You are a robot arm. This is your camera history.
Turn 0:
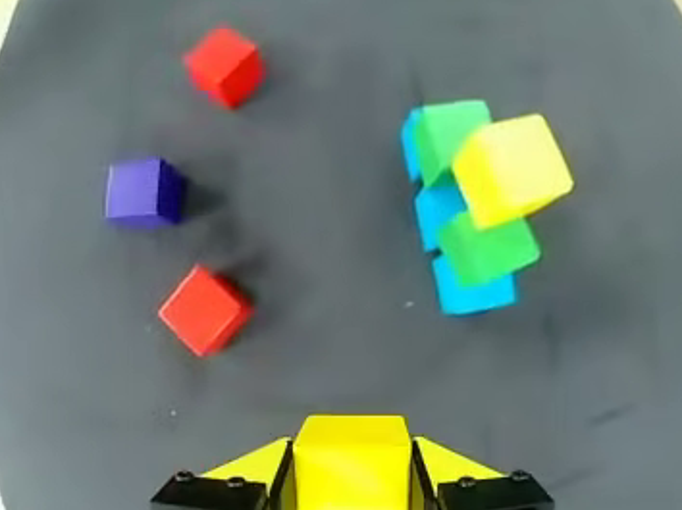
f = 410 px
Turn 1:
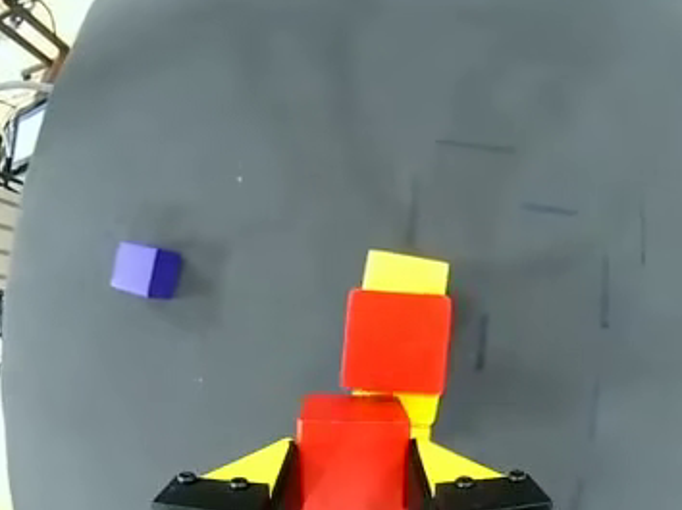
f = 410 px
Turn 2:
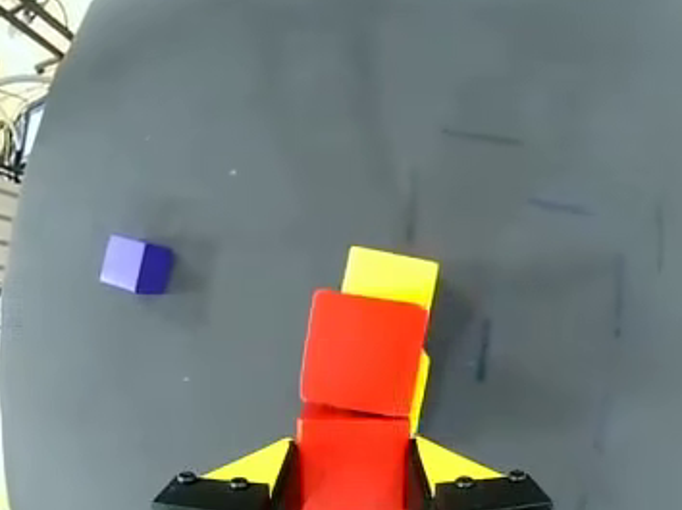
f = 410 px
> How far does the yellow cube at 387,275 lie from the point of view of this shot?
~13 cm.
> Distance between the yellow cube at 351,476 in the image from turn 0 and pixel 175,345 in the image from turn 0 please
~14 cm.
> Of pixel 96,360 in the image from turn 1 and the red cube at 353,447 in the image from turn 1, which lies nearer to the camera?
The red cube at 353,447 in the image from turn 1.
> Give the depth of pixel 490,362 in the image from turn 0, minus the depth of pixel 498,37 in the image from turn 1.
-5 cm.
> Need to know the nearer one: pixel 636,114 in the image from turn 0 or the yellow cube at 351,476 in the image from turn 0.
The yellow cube at 351,476 in the image from turn 0.
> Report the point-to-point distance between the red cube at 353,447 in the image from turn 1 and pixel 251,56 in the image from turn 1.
~27 cm.
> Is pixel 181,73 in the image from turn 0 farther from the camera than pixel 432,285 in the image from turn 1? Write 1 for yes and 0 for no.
1
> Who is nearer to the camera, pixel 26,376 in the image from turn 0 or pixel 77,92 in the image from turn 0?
Pixel 26,376 in the image from turn 0.
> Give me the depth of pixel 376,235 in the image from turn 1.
~24 cm.
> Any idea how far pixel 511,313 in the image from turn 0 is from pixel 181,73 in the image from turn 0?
~24 cm.
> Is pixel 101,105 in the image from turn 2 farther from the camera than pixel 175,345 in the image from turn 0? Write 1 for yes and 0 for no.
1
